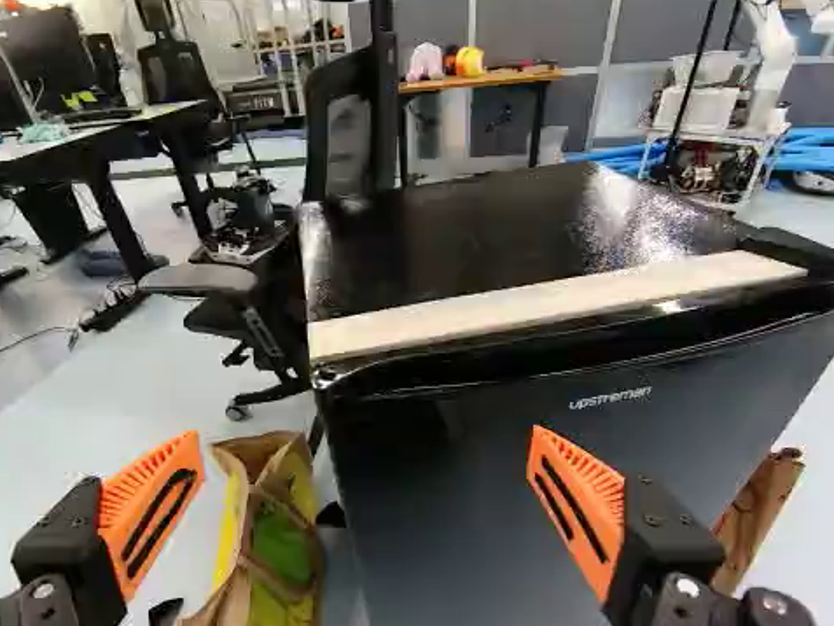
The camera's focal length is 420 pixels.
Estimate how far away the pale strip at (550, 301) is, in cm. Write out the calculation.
True span ~ 41.0 cm
Endpoints: (309, 344), (779, 262)
Span in the image = sqrt((779 - 309)**2 + (344 - 262)**2) = 477 px
Depth = focal length * true span / span in the image = 420 * 41.0 / 477 = 36.1 cm
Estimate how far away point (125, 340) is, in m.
1.86
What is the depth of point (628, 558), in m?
0.11
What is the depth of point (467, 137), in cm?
305.1
